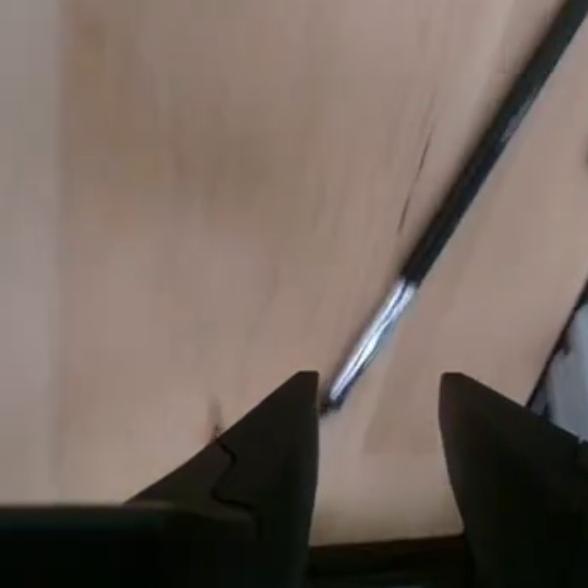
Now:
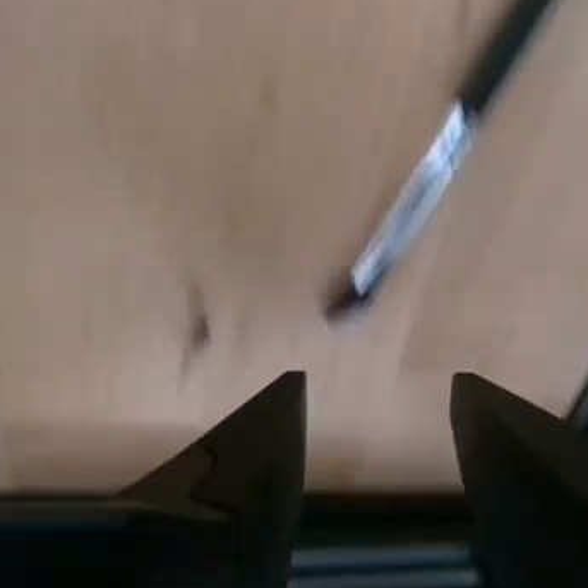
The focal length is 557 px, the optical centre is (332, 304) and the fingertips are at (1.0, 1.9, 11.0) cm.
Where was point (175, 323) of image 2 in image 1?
[198, 429]
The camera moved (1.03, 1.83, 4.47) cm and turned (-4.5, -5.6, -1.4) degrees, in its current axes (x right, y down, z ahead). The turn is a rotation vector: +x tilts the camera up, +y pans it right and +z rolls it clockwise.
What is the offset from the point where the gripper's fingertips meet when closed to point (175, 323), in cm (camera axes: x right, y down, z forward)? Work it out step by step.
Match in image 1: (198, 429)
Lens distortion: small
With the camera's turn undone = (198, 429) rotated by (4.5, 5.6, 1.4) degrees = (254, 379)
Shift in x = 254 - 175 = 79 px
Pixels from centre = 254 - 332 = -78 px
Depth = (focal length * move right - pixels from centre * move ahead) / shift = (557 * 1.03 - (-78) * 4.47) / 79 = (573.71 - (-348.66)) / 79 = 922.37 / 79 = 11.7 cm
Right of the camera = (x - centre x) * depth / focal length = (175 - 332) * 11.7 / 557 = -3.3 cm
Down from the camera = (y - centre y) * depth / focal length = (323 - 304) * 11.7 / 557 = 0.4 cm
Offset = (right, down, depth) - fingertips = (-3.3, 0.4, 11.7) - (1.0, 1.9, 11.0) = (-4.3, -1.5, 0.7) cm
Between the fingers? maybe
